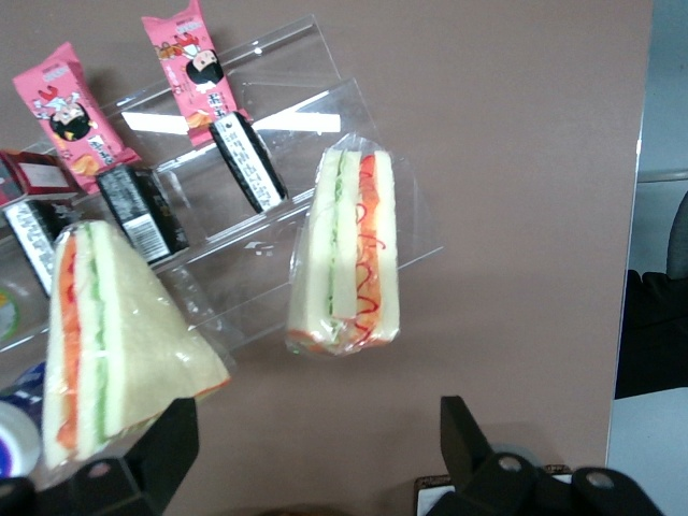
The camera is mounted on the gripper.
(1) I want the one farther from the camera, the point at (x=168, y=108) or the point at (x=407, y=464).
1) the point at (x=168, y=108) 2) the point at (x=407, y=464)
Solution: 2
(2) Am I right that the point at (x=400, y=487) is closer to the camera than the point at (x=131, y=95), or not?
1) No 2) Yes
Solution: 1
(3) Estimate the distance between the camera and the shelf @ (x=462, y=312).
1) 483mm 2) 343mm
Solution: 1
(4) Where along the depth axis is the point at (x=522, y=241), counting from the camera?
1) 847mm 2) 479mm
Solution: 2
